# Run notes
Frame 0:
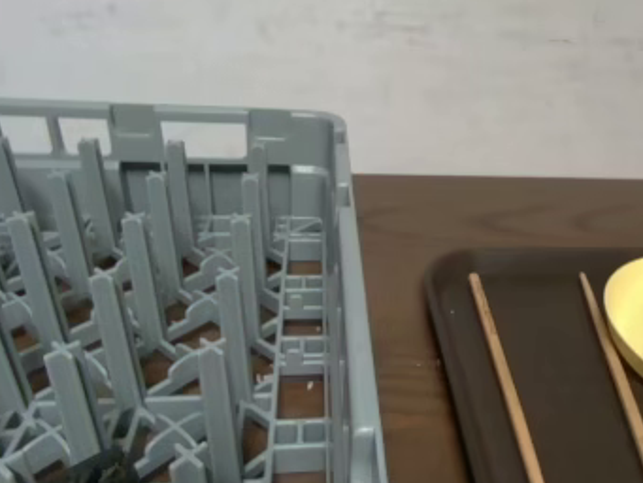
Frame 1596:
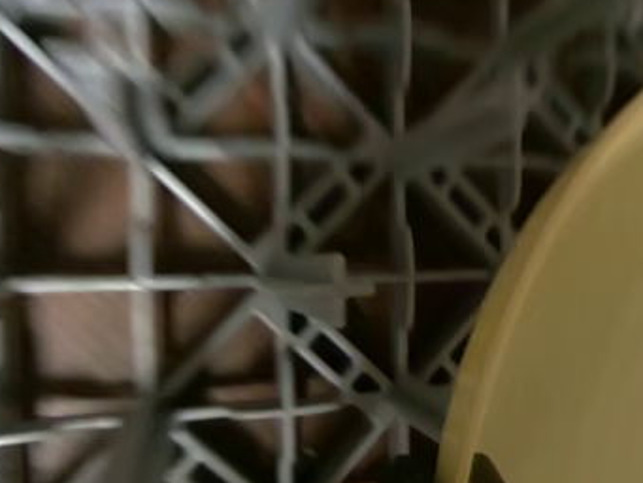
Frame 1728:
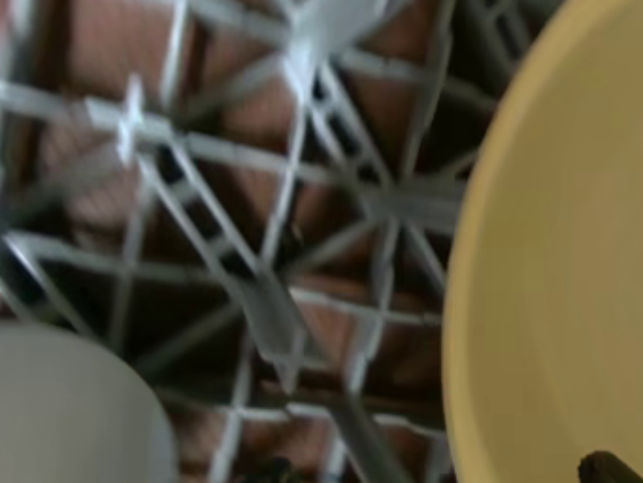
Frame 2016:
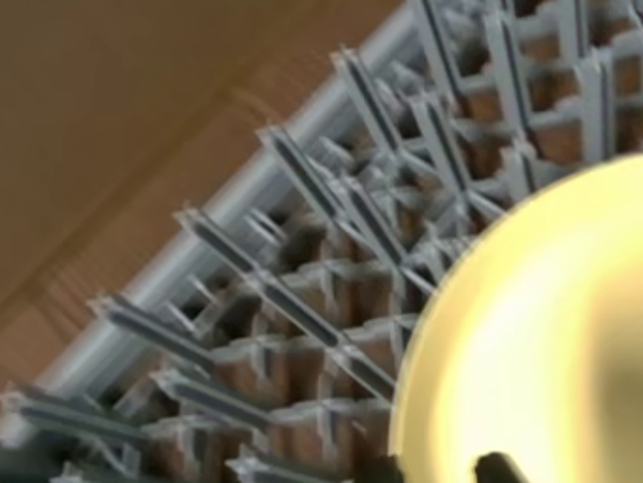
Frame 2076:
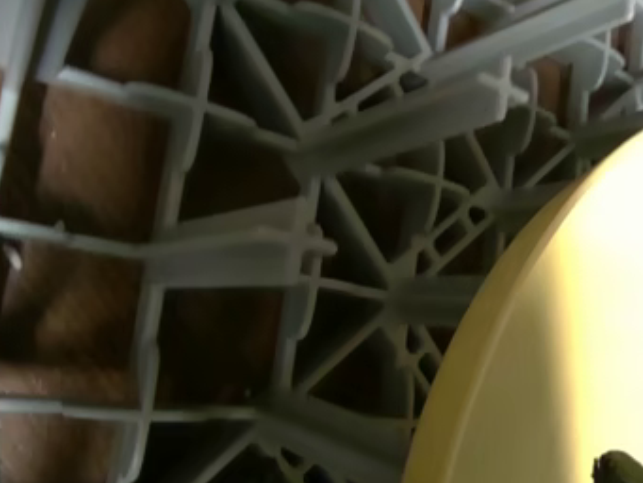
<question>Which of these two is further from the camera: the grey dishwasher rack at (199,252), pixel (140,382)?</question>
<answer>Pixel (140,382) is deeper.</answer>
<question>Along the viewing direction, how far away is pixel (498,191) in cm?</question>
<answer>Depth: 20.9 cm.</answer>
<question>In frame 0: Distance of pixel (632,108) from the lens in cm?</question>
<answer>58.5 cm.</answer>
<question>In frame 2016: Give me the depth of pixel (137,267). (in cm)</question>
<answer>Depth: 42.2 cm.</answer>
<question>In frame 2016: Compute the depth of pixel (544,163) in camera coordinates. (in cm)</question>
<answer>Around 30.5 cm.</answer>
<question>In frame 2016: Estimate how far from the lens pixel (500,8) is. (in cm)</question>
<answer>Somewhere near 34.7 cm.</answer>
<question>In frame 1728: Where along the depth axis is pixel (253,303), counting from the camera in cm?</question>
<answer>It's about 20.0 cm away.</answer>
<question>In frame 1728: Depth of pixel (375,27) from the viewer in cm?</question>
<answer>The camera is 19.1 cm from pixel (375,27).</answer>
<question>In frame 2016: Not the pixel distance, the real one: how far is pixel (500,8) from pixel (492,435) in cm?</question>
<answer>I'd say 25.3 cm.</answer>
